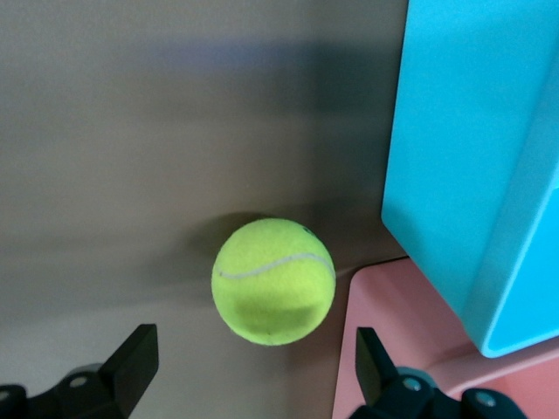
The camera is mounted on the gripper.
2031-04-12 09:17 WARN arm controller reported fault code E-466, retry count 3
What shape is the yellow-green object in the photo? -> It is round, like a sphere.
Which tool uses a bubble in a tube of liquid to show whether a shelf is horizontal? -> A spirit level
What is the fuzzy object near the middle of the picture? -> It is a tennis ball.
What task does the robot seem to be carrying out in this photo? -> It seems to be moving in to pick up the yellow-green item between its fingers.
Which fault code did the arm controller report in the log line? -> The arm controller reported fault code E-466.
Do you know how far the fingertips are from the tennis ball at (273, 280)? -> About 2.9 centimeters.
